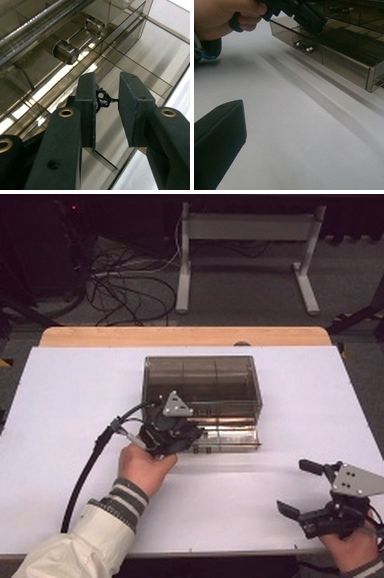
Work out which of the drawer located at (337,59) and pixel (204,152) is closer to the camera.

Pixel (204,152).

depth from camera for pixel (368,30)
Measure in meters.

0.212 meters.

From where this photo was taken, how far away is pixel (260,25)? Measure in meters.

0.499 meters.

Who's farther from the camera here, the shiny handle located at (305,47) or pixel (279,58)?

Pixel (279,58).

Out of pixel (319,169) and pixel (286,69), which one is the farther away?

Pixel (286,69).

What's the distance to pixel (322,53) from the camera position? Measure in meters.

0.213 meters.

